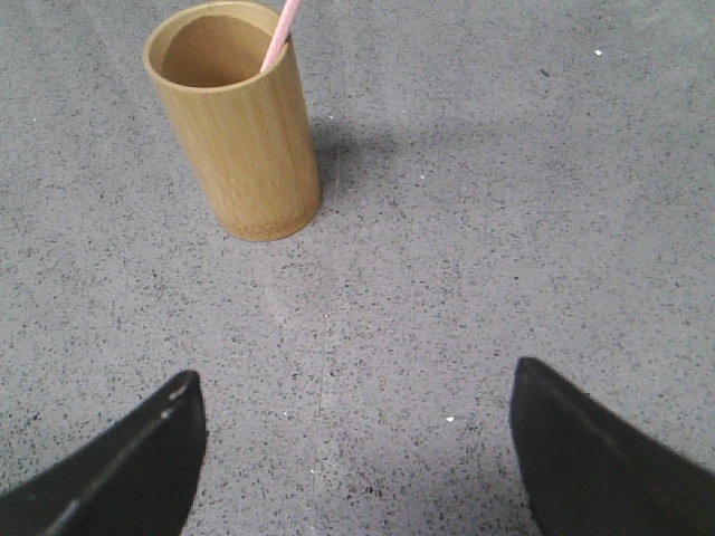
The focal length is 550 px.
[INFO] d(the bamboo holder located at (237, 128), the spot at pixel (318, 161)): 133 mm
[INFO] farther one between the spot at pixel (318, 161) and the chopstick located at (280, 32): the spot at pixel (318, 161)
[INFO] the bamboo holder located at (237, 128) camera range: 294 mm
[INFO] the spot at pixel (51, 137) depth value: 458 mm
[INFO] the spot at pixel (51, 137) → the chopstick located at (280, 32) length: 275 mm
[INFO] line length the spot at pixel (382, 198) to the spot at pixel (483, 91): 141 mm
